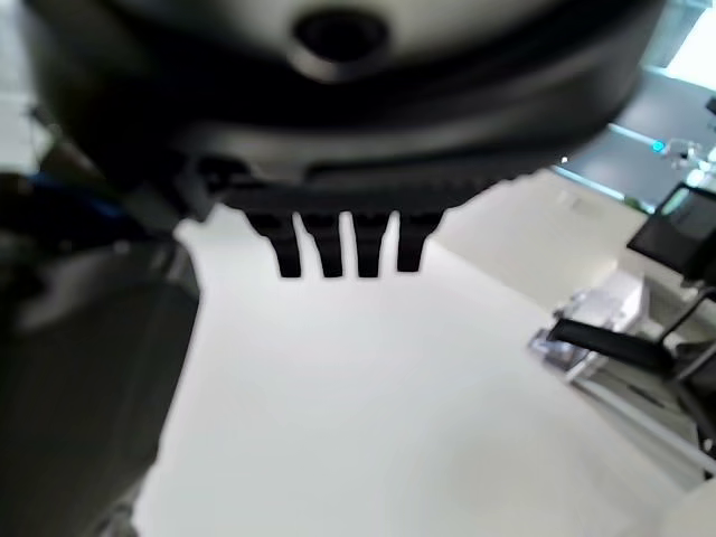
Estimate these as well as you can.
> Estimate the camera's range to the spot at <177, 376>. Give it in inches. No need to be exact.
4 in.
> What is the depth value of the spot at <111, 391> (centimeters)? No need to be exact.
8 cm.
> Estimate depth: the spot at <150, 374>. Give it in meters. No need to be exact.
0.09 m.
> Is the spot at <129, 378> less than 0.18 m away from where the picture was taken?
Yes.
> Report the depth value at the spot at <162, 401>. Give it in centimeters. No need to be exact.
10 cm.
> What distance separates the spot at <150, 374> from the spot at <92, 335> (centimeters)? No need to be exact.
2 cm.
